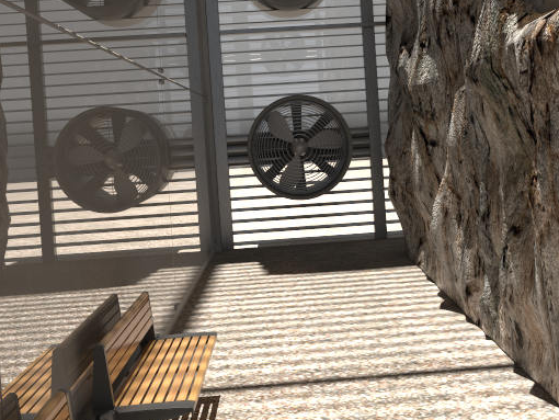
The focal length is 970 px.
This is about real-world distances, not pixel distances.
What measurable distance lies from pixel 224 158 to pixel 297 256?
2.35 meters

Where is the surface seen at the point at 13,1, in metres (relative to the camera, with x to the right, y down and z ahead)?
(-1.20, -0.95, 4.46)

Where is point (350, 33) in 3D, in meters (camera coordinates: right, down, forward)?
(1.18, -2.96, 16.11)

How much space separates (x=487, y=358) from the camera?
25.2 ft

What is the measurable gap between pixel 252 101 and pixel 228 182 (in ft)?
4.62

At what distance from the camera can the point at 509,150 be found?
7.20m

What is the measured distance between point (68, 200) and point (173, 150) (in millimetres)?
5314

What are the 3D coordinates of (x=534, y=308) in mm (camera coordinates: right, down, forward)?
(1748, 678, 6619)

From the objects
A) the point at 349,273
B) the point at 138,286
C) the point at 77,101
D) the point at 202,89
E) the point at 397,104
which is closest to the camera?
the point at 77,101

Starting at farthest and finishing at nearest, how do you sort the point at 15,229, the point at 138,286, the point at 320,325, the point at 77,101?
1. the point at 320,325
2. the point at 138,286
3. the point at 77,101
4. the point at 15,229

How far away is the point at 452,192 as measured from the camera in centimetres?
950

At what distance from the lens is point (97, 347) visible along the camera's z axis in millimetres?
5413

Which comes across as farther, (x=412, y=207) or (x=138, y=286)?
(x=412, y=207)

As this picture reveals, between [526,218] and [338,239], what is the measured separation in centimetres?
946

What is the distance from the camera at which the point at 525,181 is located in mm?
7004

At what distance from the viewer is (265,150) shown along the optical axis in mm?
15891

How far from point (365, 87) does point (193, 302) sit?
619cm

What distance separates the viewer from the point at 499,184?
25.9 feet

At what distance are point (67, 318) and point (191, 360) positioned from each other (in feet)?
4.87

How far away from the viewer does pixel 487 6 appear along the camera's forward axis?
6.95m

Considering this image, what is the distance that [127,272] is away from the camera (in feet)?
23.6

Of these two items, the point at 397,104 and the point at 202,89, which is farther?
the point at 202,89

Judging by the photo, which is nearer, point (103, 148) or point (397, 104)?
point (103, 148)
